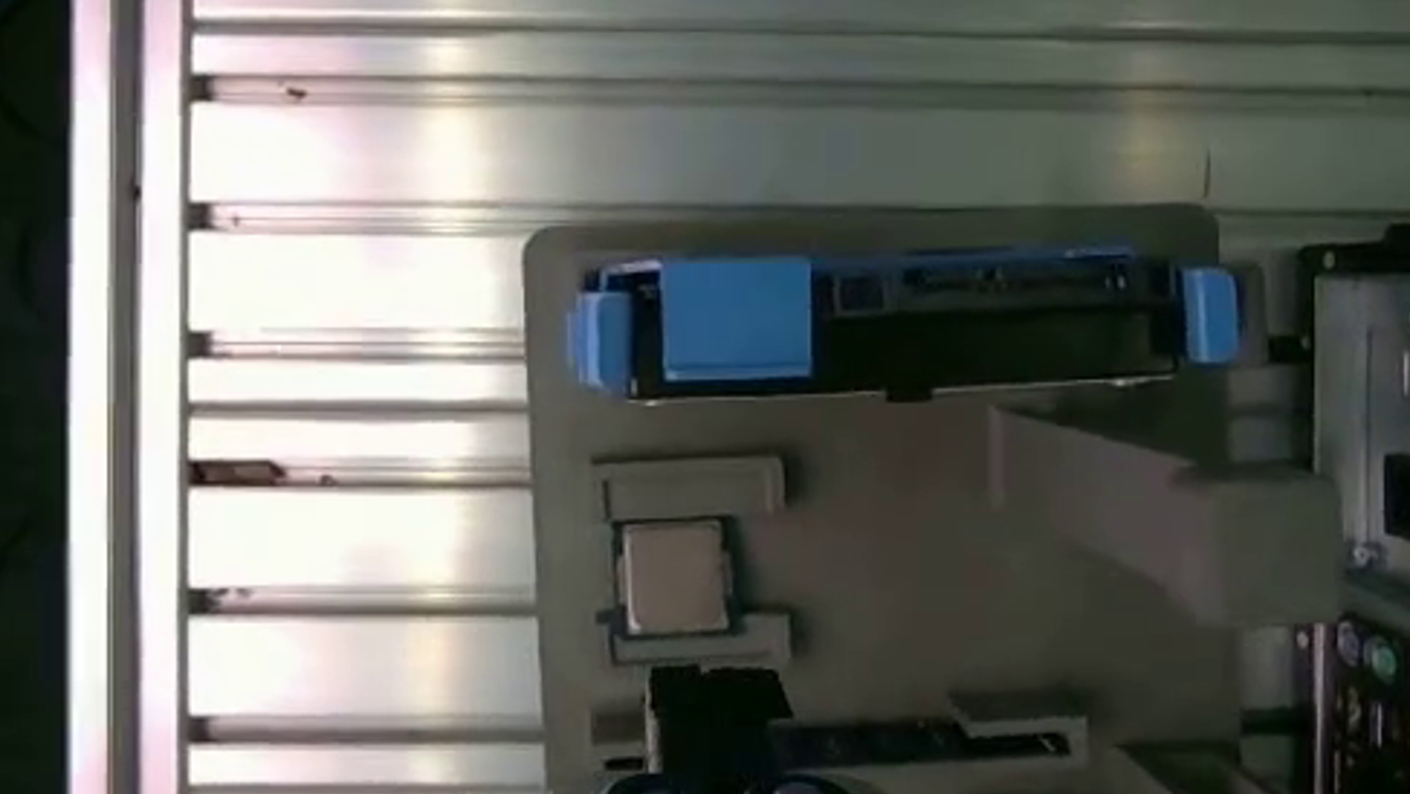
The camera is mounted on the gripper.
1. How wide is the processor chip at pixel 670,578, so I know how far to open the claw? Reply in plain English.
Something like 1.3 in.
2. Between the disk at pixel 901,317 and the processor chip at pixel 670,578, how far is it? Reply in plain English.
Close to 6.4 in.
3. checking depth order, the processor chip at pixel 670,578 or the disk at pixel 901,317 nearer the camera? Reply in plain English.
The disk is closer.
